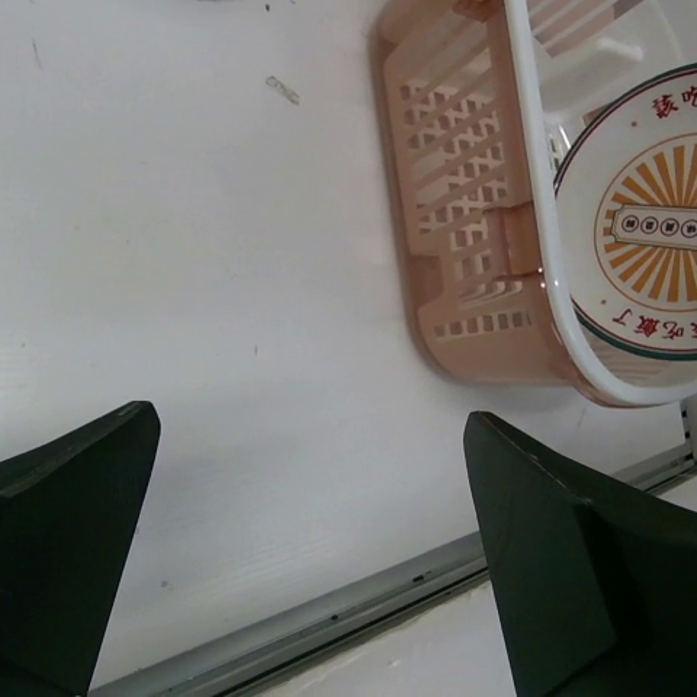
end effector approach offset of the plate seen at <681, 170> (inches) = 10.3
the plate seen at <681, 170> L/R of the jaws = right
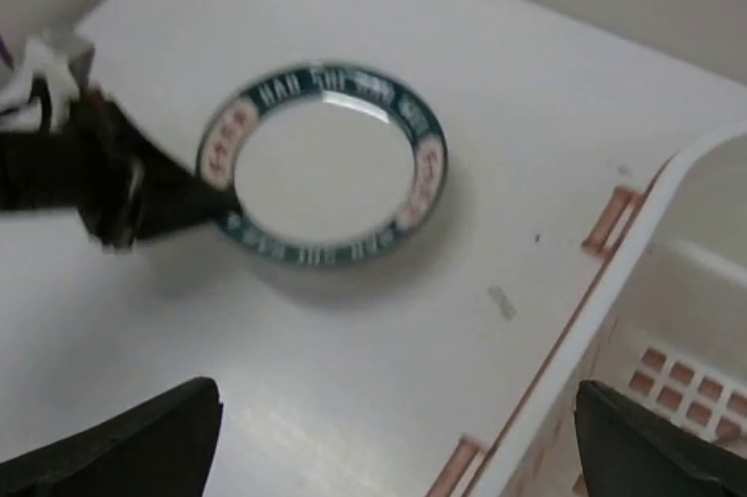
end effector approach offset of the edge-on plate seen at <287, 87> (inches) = 16.1
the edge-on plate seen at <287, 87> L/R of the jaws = left
